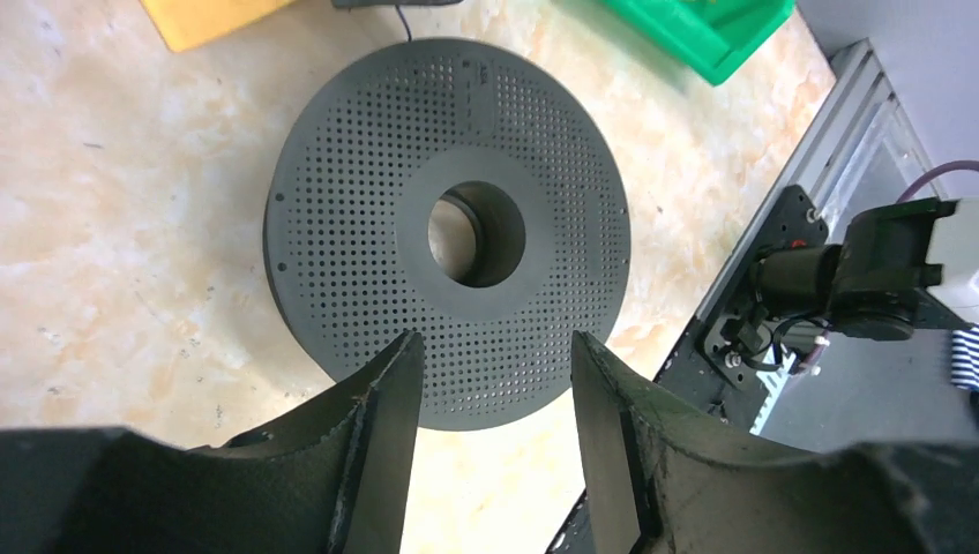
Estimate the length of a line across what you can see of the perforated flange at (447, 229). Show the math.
True size ≈ 19.6 cm
Edge pixels: (285, 144), (614, 317)
Size in the image = √((614 - 285)² + (317 - 144)²) = 372 px
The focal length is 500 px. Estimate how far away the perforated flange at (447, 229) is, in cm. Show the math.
Depth = focal length · true size / size in the image = 500 · 19.6 / 372 = 26.3 cm
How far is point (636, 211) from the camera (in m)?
0.39
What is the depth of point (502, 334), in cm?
26.0
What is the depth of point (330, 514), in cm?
6.7
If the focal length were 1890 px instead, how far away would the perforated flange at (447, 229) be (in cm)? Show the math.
Depth = focal length · true size / size in the image = 1890 · 19.6 / 372 = 99.6 cm
